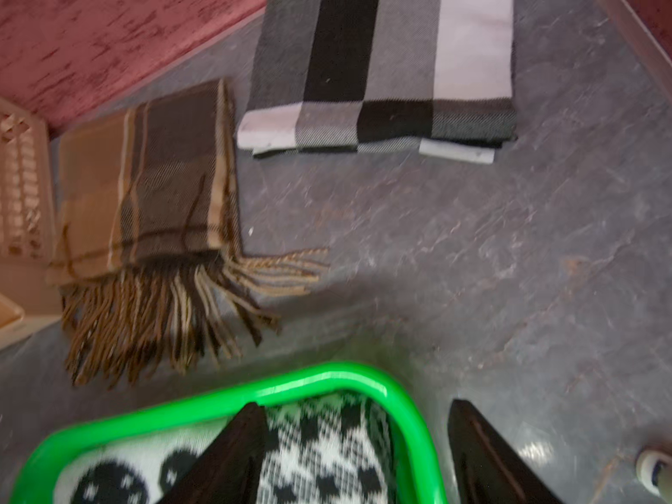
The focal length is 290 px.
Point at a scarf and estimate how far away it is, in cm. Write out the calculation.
Pixel: (149, 256)
Edge pixels: (128, 108), (210, 355)
Apparent size = sqrt((210 - 128)**2 + (355 - 108)**2) = 260 px
Physical size ~ 32.8 cm
Depth = focal length * physical size / apparent size = 290 * 32.8 / 260 = 36.6 cm
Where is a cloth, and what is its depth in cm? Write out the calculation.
Pixel: (373, 74)
Edge pixels: (252, 80), (511, 80)
Apparent size = 511 - 252 = 259 px
Physical size ~ 30.3 cm
Depth = focal length * physical size / apparent size = 290 * 30.3 / 259 = 33.9 cm
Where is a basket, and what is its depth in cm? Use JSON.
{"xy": [422, 499], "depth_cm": 18.7}
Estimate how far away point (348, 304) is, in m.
0.32
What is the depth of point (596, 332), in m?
0.26
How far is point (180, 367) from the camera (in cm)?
34.8
